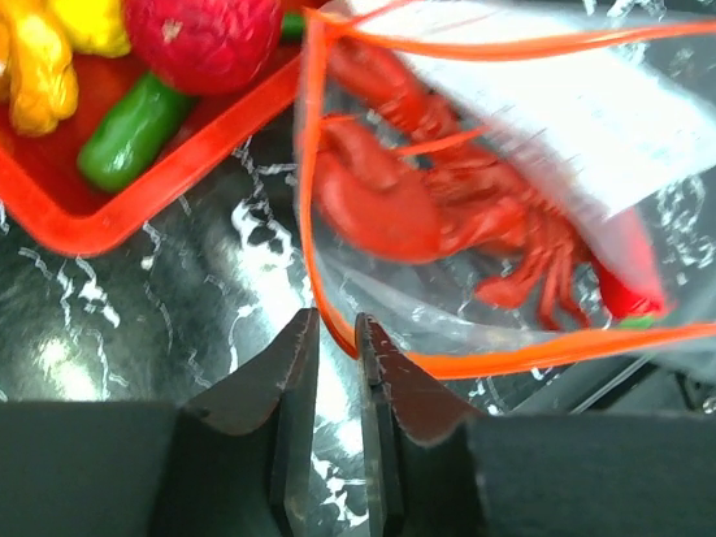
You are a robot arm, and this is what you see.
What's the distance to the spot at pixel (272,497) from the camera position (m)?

0.062

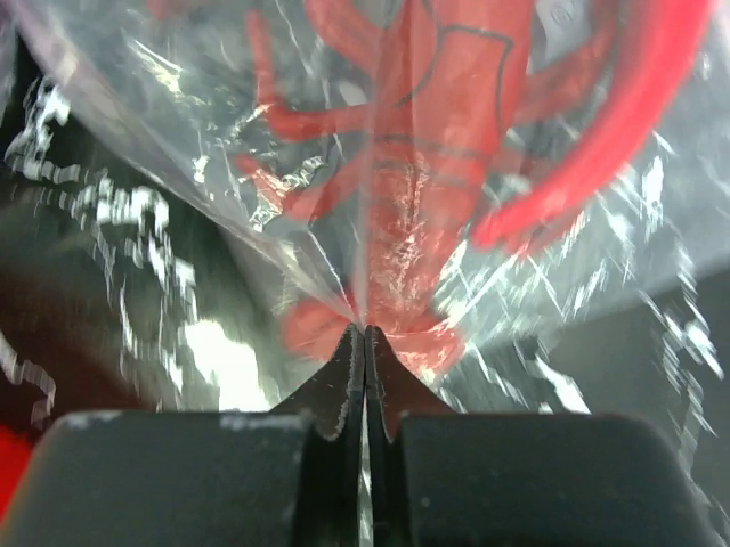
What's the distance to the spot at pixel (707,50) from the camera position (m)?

0.185

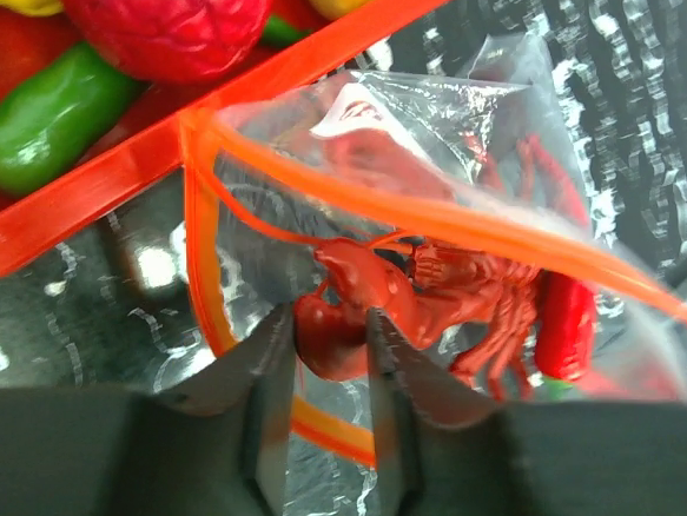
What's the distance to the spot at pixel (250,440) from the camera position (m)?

0.070

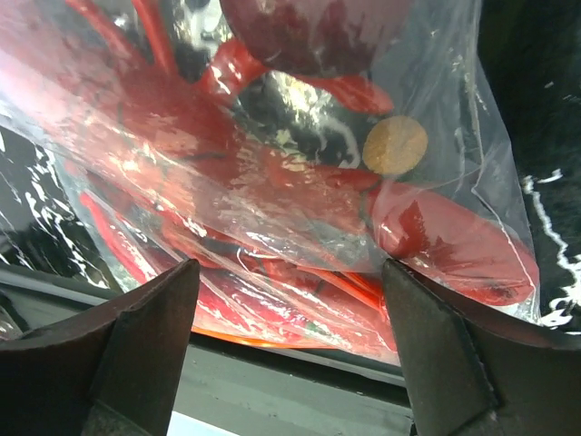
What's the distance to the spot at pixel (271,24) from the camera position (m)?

0.129

